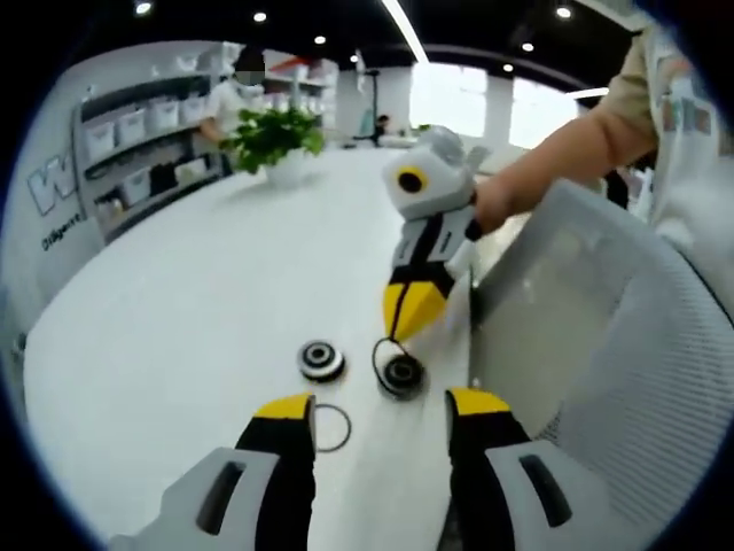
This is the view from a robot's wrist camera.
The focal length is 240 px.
- For the log: distance between the spot at pixel (262, 372) and the potted plant at (273, 136)?
Options: 40.2 cm | 70.7 cm | 22.9 cm
- 70.7 cm
- For the log: distance between the spot at pixel (251, 348) and the spot at pixel (392, 196)?
Options: 21.4 cm | 6.1 cm | 40.0 cm | 11.4 cm
- 21.4 cm
- For the log: distance between the spot at pixel (387, 442) and the spot at pixel (329, 458)?
Options: 2.7 cm | 4.7 cm
- 4.7 cm
- For the log: distance between the spot at pixel (203, 235) and the spot at pixel (241, 118)?
Options: 45.5 cm | 97.1 cm | 10.0 cm | 21.3 cm
- 45.5 cm
- Given 50 cm, is the potted plant at (273, 136) nearer the camera than that?
Options: No | Yes
- No
- Between the spot at pixel (329, 458) and the spot at pixel (241, 118), which is nearer the lens?
Options: the spot at pixel (241, 118) | the spot at pixel (329, 458)
- the spot at pixel (329, 458)
- Estimate the distance between the camera and the spot at pixel (203, 235).
Options: 46.6 cm | 115.8 cm | 73.5 cm
- 46.6 cm
